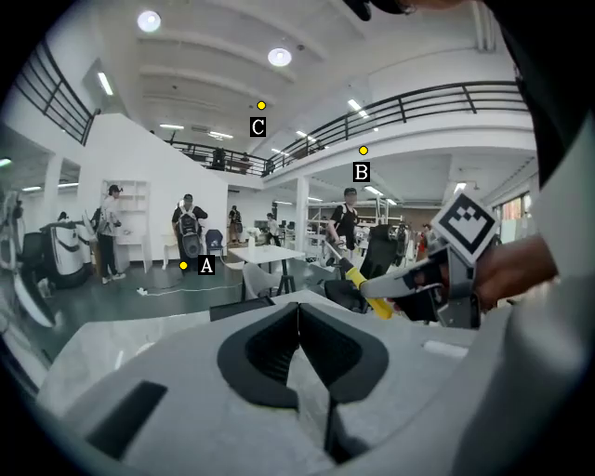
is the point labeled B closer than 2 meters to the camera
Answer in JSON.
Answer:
{"value": false}
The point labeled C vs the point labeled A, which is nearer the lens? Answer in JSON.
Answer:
{"value": "point labeled A"}
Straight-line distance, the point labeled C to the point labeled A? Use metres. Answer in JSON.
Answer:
{"value_m": 6.89}
